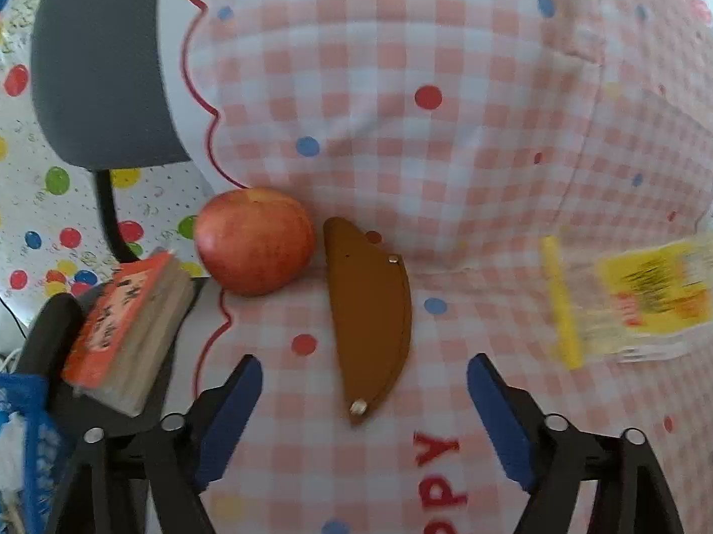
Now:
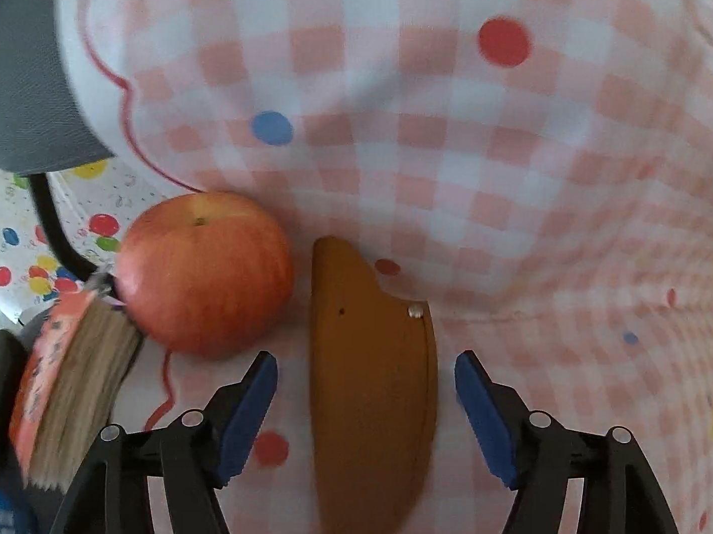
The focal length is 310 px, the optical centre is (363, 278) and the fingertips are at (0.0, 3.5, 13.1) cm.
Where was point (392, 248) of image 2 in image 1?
[376, 222]
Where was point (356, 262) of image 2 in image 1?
[353, 233]
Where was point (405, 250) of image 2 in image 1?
[384, 223]
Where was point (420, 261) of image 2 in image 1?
[395, 230]
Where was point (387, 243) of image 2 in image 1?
[373, 219]
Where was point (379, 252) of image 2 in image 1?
[368, 225]
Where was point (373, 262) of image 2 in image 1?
[365, 233]
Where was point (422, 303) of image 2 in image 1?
[398, 255]
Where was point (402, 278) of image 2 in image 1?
[384, 244]
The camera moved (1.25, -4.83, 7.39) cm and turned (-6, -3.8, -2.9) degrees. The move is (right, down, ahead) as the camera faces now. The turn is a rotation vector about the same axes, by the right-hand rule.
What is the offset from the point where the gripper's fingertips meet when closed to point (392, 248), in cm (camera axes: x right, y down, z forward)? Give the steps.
Match in image 1: (376, 222)
Lens distortion: small
Corrected for the turn = (376, 222) rotated by (6, 3.8, 2.9) degrees = (401, 189)
Parallax in y = 189 − 248 = -59 px
Pixels from centre = 189 − 278 = -89 px
Depth = (focal length × move down − pixels from centre × move ahead) ÷ parallax = (310 × (-4.83) − (-89) × 7.39) ÷ (-59) = (-1497.3 − (-657.71)) ÷ (-59) = -839.59 ÷ (-59) = 14.2 cm
Right of the camera = (x − centre x) × depth ÷ focal length = (392 − 363) × 14.2 ÷ 310 = 1.3 cm
Down from the camera = (y − centre y) × depth ÷ focal length = (248 − 278) × 14.2 ÷ 310 = -1.4 cm
Offset = (right, down, depth) − fingertips = (1.3, -1.4, 14.2) − (0.0, 3.5, 13.1) = (1.3, -4.9, 1.1) cm
Between the fingers? no
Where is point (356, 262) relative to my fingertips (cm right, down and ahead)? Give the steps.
Match in image 1: (353, 233)
Lens distortion: small
Corrected for the turn = (353, 233) rotated by (6, 3.8, 2.9) degrees = (377, 199)
Parallax in y = 199 − 262 = -63 px
Pixels from centre = 199 − 278 = -79 px
Depth = (focal length × move down − pixels from centre × move ahead) ÷ parallax = (310 × (-4.83) − (-79) × 7.39) ÷ (-63) = (-1497.3 − (-583.81)) ÷ (-63) = -913.49 ÷ (-63) = 14.5 cm
Right of the camera = (x − centre x) × depth ÷ focal length = (356 − 363) × 14.5 ÷ 310 = -0.3 cm
Down from the camera = (y − centre y) × depth ÷ focal length = (262 − 278) × 14.5 ÷ 310 = -0.7 cm
Offset = (right, down, depth) − fingertips = (-0.3, -0.7, 14.5) − (0.0, 3.5, 13.1) = (-0.3, -4.2, 1.4) cm
Between the fingers? no
